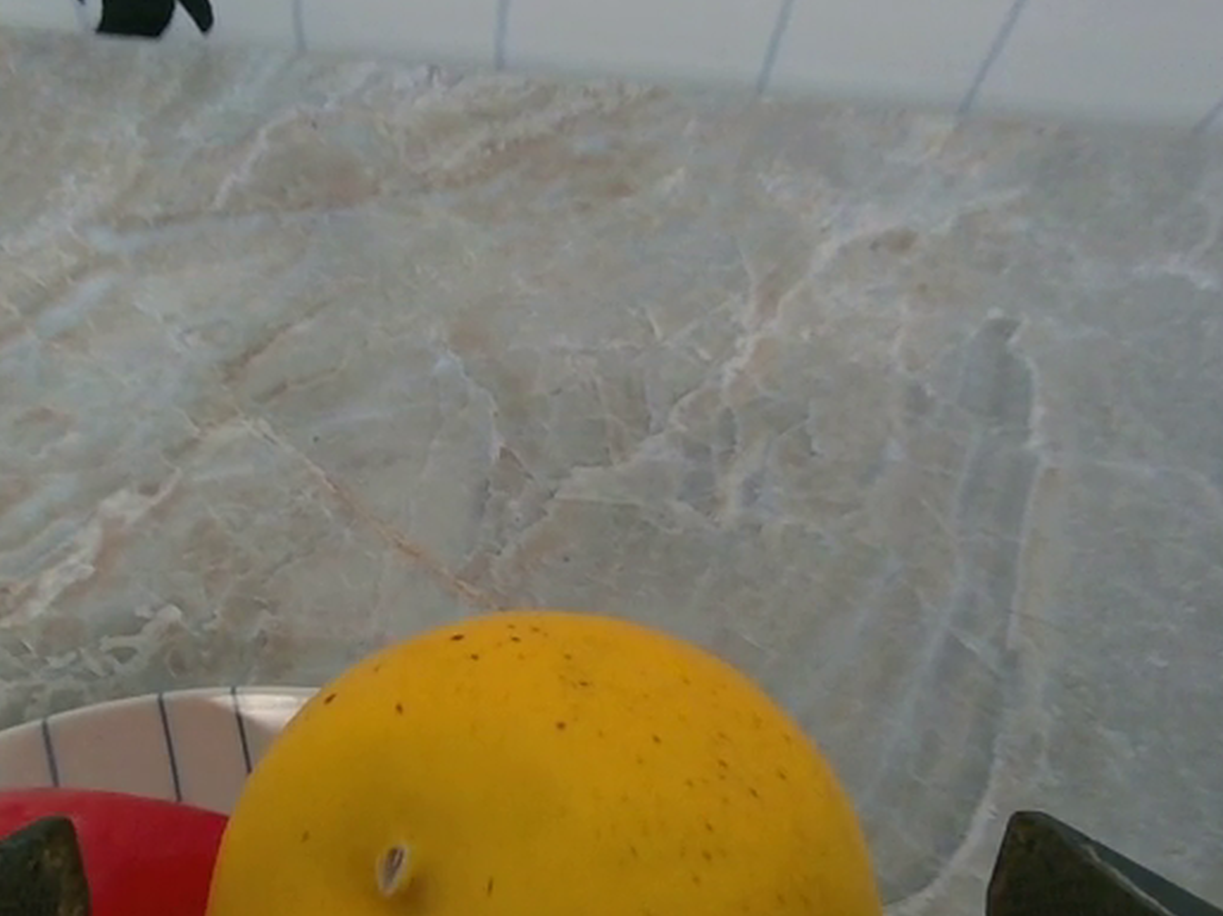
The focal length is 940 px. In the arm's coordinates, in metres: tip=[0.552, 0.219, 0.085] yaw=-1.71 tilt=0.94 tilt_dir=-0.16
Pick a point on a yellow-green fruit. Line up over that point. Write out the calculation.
Yellow-green fruit: pixel (541, 857)
Spot straight below the gripper: (540, 867)
Gap right in the picture ≈ 0.000 m
Gap up in the picture ≈ -0.001 m
Picture right, in the arm's axes = (cos(yaw), sin(yaw)) = (cos(-1.71), sin(-1.71)) = (-0.139, -0.990)
Picture up, in the arm's axes = (-sin(yaw), cos(yaw)) = (0.990, -0.139)
Move = gap right × picture right + gap up × picture up = 0.000 × (-0.139, -0.990) + (-0.001) × (0.990, -0.139) = (-0.001, 0.000) m
New position = tip + move = (0.552, 0.219) + (-0.001, 0.000) = (0.551, 0.219) m
Length of the move = √((-0.001)² + 0.000²) = 0.001 m
Already lined up (within 0.02 m)? 0.001 < 0.02, so yes
